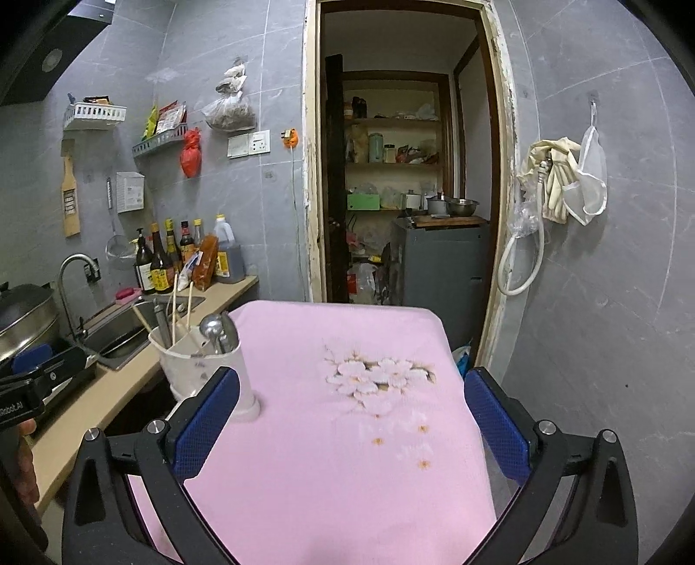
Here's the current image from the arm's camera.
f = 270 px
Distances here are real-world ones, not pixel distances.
direct distance point column 347, row 157–point column 228, row 165 = 131.9 centimetres
direct distance point column 243, row 267–point column 273, row 291 = 15.3 centimetres
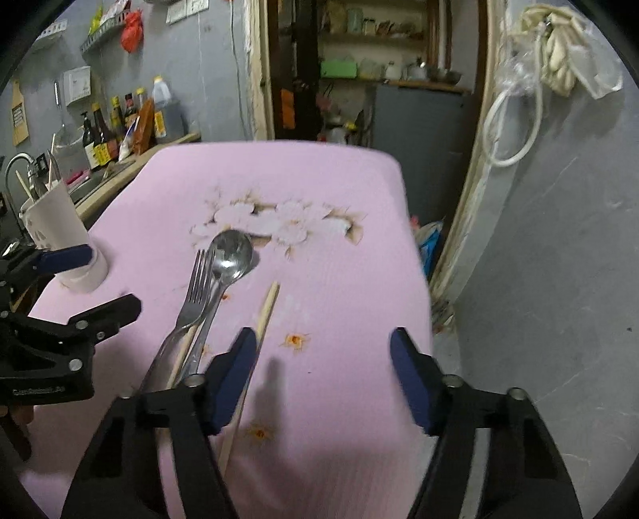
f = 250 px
direct distance point column 164, row 202–point column 135, row 391 = 28.1 centimetres
direct distance point column 267, row 241–point column 152, row 169 = 35.0 centimetres
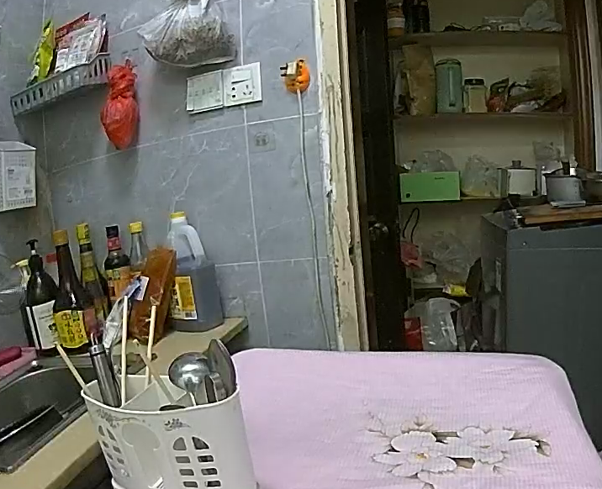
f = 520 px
direct distance point column 549, row 103–point column 403, row 175 = 73.5 centimetres
direct distance point column 166, row 194–point column 121, row 256 = 17.7 centimetres
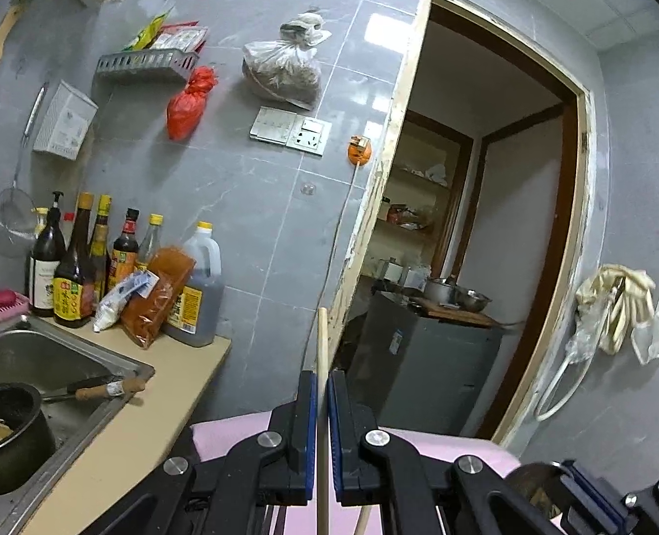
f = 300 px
direct distance point column 82, row 407–point column 425, row 268 = 195.9 centimetres
direct distance point column 466, row 465–point column 116, row 139 = 87.9 centimetres
